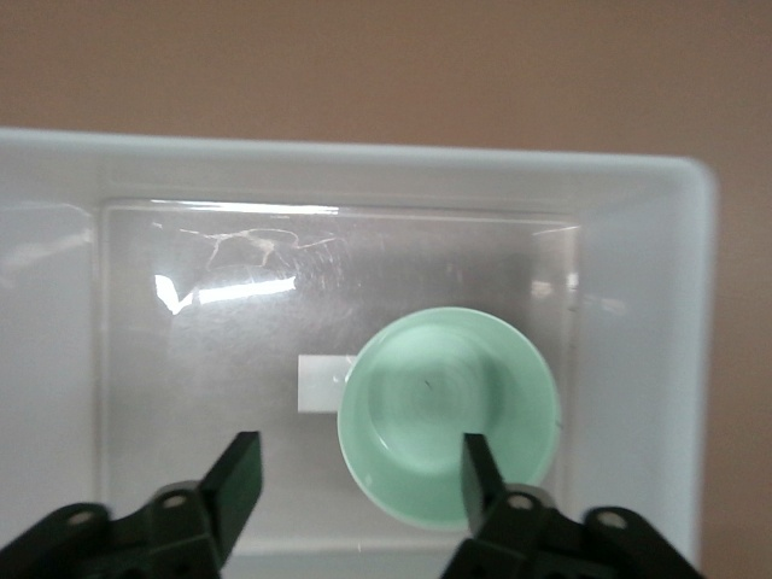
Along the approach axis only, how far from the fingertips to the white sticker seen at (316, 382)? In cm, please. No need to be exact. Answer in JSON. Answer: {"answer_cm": 12}
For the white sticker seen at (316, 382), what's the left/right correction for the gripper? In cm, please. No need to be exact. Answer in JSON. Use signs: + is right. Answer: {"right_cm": -3}
